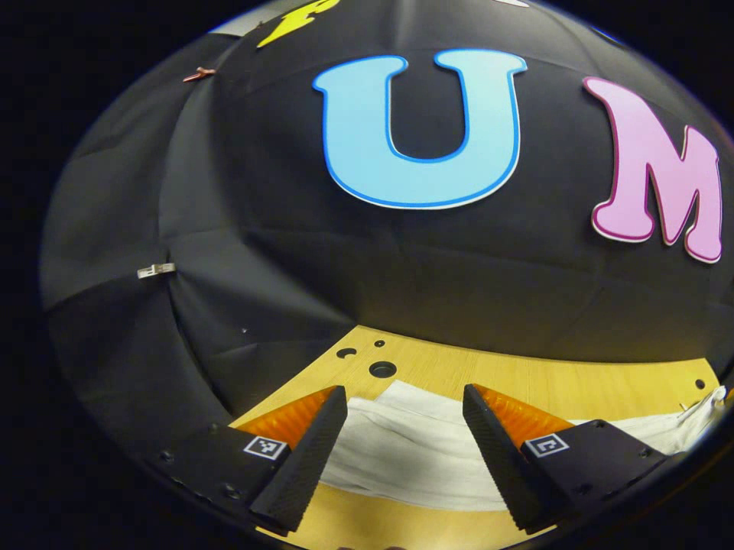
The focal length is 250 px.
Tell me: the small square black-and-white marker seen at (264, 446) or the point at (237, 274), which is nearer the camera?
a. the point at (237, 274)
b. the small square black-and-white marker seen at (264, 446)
b
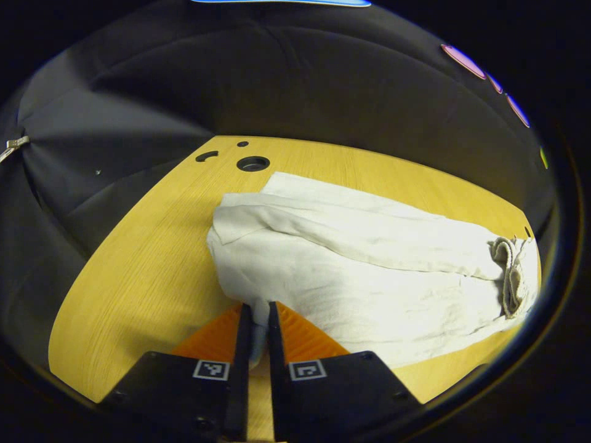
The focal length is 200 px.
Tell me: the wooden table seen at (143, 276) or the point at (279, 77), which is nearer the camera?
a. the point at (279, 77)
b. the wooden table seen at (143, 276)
b
